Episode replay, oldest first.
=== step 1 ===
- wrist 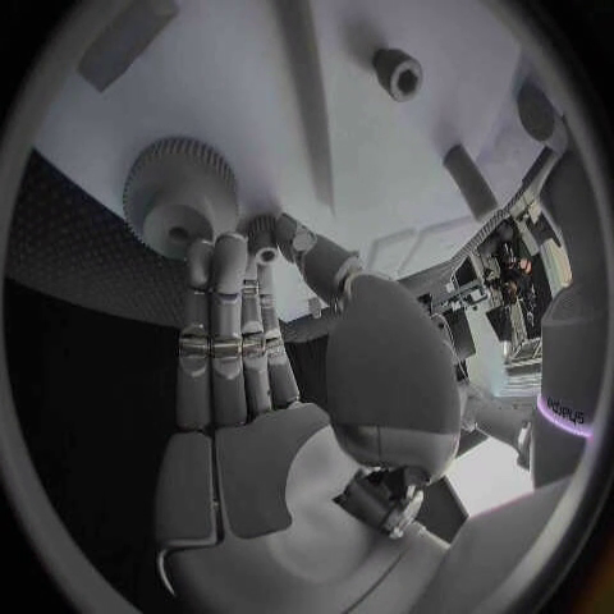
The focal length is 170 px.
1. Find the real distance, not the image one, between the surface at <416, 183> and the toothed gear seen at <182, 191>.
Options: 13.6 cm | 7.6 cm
13.6 cm
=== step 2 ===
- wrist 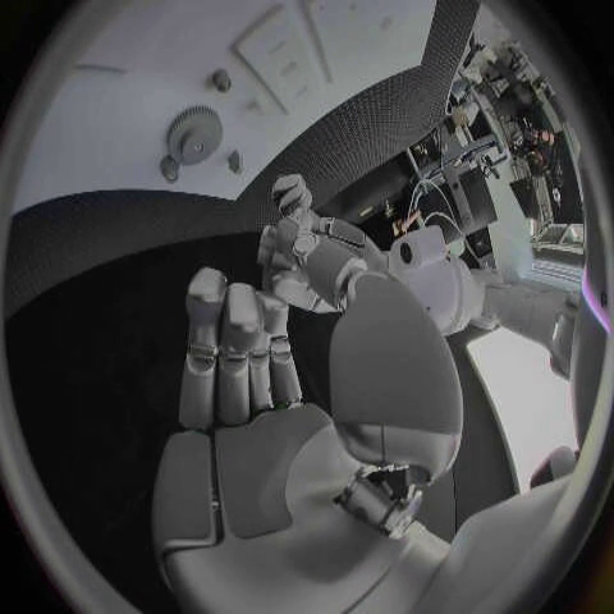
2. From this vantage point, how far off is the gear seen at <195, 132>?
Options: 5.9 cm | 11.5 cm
11.5 cm
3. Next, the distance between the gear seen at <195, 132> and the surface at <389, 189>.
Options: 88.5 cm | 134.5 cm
134.5 cm
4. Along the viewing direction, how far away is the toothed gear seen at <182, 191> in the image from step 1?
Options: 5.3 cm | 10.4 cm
5.3 cm
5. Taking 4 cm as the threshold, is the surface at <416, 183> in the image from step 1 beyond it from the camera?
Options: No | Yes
Yes
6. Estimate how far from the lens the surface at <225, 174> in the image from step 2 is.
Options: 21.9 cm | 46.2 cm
21.9 cm
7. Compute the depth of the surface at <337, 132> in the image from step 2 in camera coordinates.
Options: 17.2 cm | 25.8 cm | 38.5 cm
25.8 cm
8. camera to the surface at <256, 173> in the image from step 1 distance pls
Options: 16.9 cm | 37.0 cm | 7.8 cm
7.8 cm
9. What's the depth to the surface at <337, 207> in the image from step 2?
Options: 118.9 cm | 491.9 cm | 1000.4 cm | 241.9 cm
118.9 cm
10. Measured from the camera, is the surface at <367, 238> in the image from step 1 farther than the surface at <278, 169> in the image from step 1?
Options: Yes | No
Yes
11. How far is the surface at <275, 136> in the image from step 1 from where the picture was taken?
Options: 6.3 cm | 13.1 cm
6.3 cm
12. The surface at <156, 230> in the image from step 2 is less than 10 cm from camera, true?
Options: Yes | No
No
